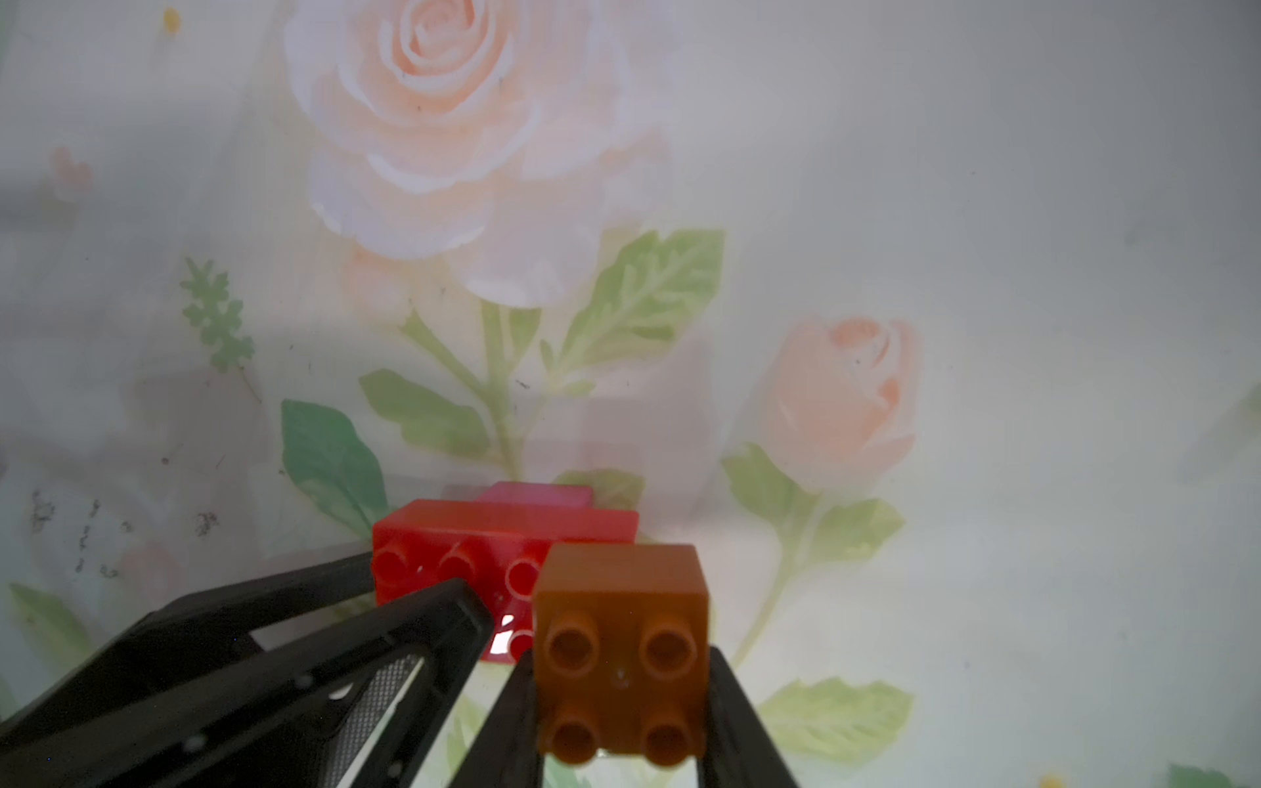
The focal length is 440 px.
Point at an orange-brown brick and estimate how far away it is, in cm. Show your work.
Location: (619, 597)
Endpoints: (534, 654), (708, 654)
Size in pixels = 708 − 534 = 174 px
True size ≈ 3.1 cm
Depth = focal length × true size ÷ size in pixels = 440 × 3.1 ÷ 174 = 7.8 cm
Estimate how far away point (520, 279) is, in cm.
13.6
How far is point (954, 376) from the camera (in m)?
0.12
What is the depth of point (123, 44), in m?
0.14
